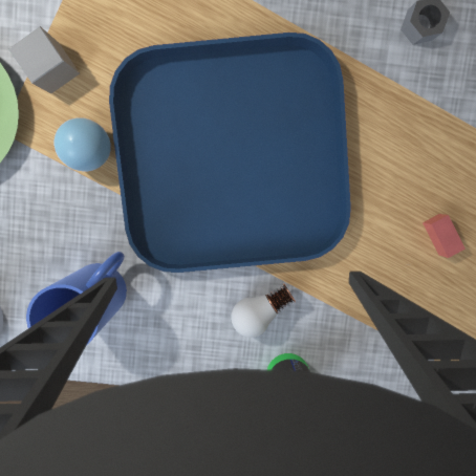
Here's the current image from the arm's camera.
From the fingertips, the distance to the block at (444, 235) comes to 36.1 cm.
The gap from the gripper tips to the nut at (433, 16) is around 42.2 cm.
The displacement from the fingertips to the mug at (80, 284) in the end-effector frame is 14.6 cm left, 10.4 cm down and 17.5 cm forward.
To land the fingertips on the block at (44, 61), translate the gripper 19.0 cm left, 10.2 cm up and 27.1 cm forward.
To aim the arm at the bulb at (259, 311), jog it 3.3 cm right and 15.7 cm down.
